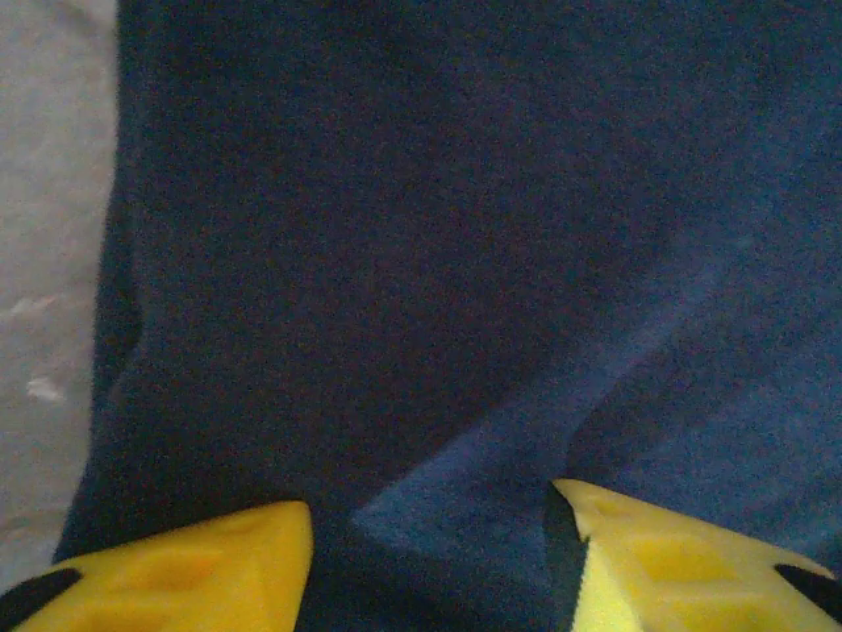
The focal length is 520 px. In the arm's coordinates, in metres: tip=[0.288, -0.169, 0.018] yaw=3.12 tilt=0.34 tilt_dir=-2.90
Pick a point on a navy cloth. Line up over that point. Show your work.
Navy cloth: pixel (442, 257)
Where the gripper would land: (415, 497)
Gap right in the picture ≈ 0.006 m
Gap up in the picture ≈ 0.044 m
Picture right, in the arm's axes = (cos(yaw), sin(yaw)) = (cos(3.12), sin(3.12)) = (-1.000, 0.022)
Picture up, in the arm's axes = (-sin(yaw), cos(yaw)) = (-0.022, -1.000)
Move = gap right × picture right + gap up × picture up = 0.006 × (-1.000, 0.022) + 0.044 × (-0.022, -1.000) = (-0.007, -0.044) m
Goal = tip + move = (0.288, -0.169) + (-0.007, -0.044) = (0.281, -0.213) m
Length of the move = √((-0.007)² + (-0.044)²) = 0.045 m
Already lined up (within 0.02 m)? 0.045 ≥ 0.02, so no
